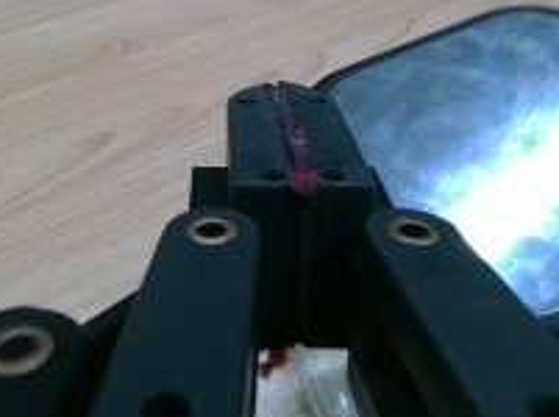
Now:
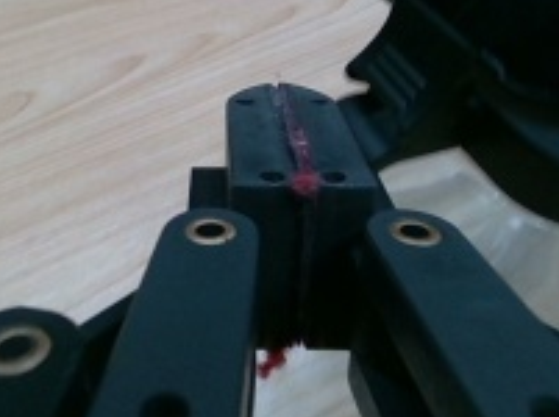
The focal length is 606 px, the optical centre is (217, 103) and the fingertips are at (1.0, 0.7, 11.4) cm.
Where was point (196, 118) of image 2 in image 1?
[161, 204]
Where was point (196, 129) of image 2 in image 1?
[161, 216]
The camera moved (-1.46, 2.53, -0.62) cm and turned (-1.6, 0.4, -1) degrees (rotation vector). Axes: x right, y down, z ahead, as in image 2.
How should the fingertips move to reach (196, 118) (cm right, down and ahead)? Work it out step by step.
Match in image 1: (161, 204)
Lens distortion: small
Corrected for the turn = (161, 204) rotated by (1.6, -0.4, 1) degrees = (155, 186)
Disparity in y = 186 - 118 = 68 px
Pixels from centre = 186 - 103 = 83 px
Depth = (focal length * move down - pixels from centre * move ahead) / disparity = (606 * 2.53 - 83 * (-0.62)) / 68 = (1533.18 - (-51.46)) / 68 = 1584.64 / 68 = 23.3 cm
Right of the camera = (x - centre x) * depth / focal length = (196 - 217) * 23.3 / 606 = -0.8 cm
Down from the camera = (y - centre y) * depth / focal length = (118 - 103) * 23.3 / 606 = 0.6 cm
Offset = (right, down, depth) - fingertips = (-0.8, 0.6, 23.3) - (1.0, 0.7, 11.4) = (-1.8, -0.1, 11.9) cm
Is that point where the fingertips would close? no
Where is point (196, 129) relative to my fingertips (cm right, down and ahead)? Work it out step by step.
Match in image 1: (161, 216)
Lens distortion: small
Corrected for the turn = (161, 216) rotated by (1.6, -0.4, 1) degrees = (155, 198)
Disparity in y = 198 - 129 = 69 px
Pixels from centre = 198 - 103 = 95 px
Depth = (focal length * move down - pixels from centre * move ahead) / disparity = (606 * 2.53 - 95 * (-0.62)) / 69 = (1533.18 - (-58.9)) / 69 = 1592.08 / 69 = 23.1 cm
Right of the camera = (x - centre x) * depth / focal length = (196 - 217) * 23.1 / 606 = -0.8 cm
Down from the camera = (y - centre y) * depth / focal length = (129 - 103) * 23.1 / 606 = 1.0 cm
Offset = (right, down, depth) - fingertips = (-0.8, 1.0, 23.1) - (1.0, 0.7, 11.4) = (-1.8, 0.3, 11.7) cm
Is that point where the fingertips would close? no
